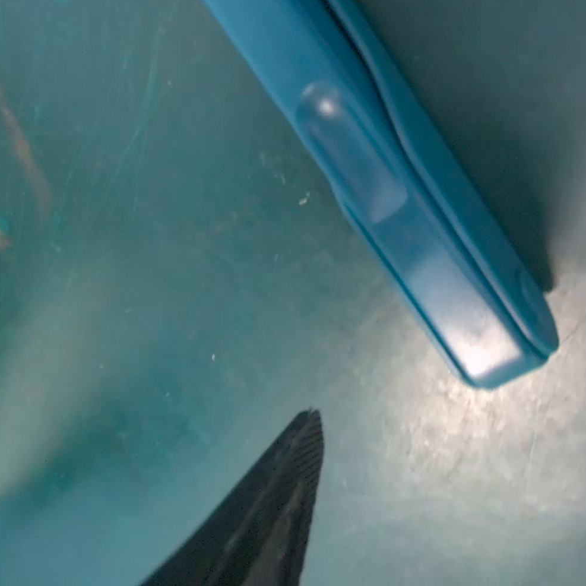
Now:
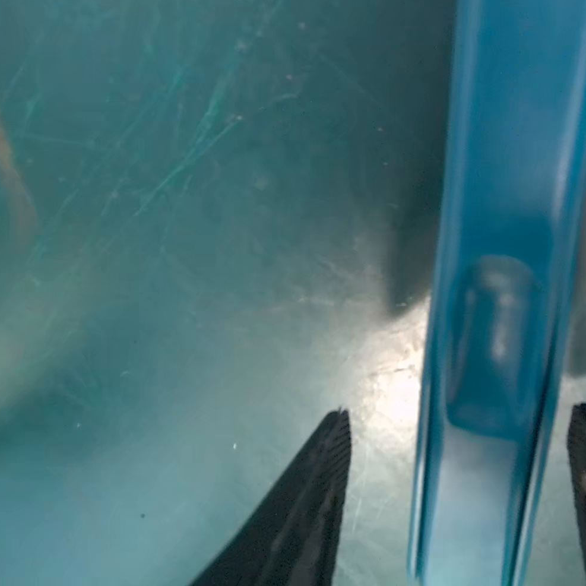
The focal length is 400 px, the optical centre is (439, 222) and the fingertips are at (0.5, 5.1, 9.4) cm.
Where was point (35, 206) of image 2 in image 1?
[49, 186]
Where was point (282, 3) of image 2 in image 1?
out of view
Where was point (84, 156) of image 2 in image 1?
[76, 139]
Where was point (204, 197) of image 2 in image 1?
[157, 151]
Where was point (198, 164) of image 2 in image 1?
[149, 125]
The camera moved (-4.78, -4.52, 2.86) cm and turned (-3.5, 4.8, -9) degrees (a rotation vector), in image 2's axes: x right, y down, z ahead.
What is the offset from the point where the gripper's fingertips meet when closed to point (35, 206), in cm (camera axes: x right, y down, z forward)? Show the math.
Match in image 1: (49, 186)
Lens distortion: small
Corrected for the turn = (49, 186) rotated by (3.5, -4.8, 9) degrees = (-14, 87)
Shift in y = 87 - 206 = -119 px
Pixels from centre = 87 - 222 = -135 px
Depth = (focal length * move down - pixels from centre * move ahead) / shift = (400 * (-4.52) - (-135) * 2.86) / (-119) = (-1808 - (-386.1)) / (-119) = -1421.9 / (-119) = 11.9 cm
Right of the camera = (x - centre x) * depth / focal length = (35 - 439) * 11.9 / 400 = -12.0 cm
Down from the camera = (y - centre y) * depth / focal length = (206 - 222) * 11.9 / 400 = -0.5 cm
Offset = (right, down, depth) - fingertips = (-12.0, -0.5, 11.9) - (0.5, 5.1, 9.4) = (-12.5, -5.6, 2.5) cm
Between the fingers? no
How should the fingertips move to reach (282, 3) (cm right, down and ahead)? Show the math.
Match in image 1: out of view, so can't triangulate
Estimated depth ~ 9.2 cm
Right of the camera ~ -3.6 cm
Down from the camera ~ -4.7 cm
Offset = (right, down, depth) - fingertips = (-3.6, -4.7, 9.2) - (0.5, 5.1, 9.4) = (-4.1, -9.8, -0.2) cm
Between the fingers? no
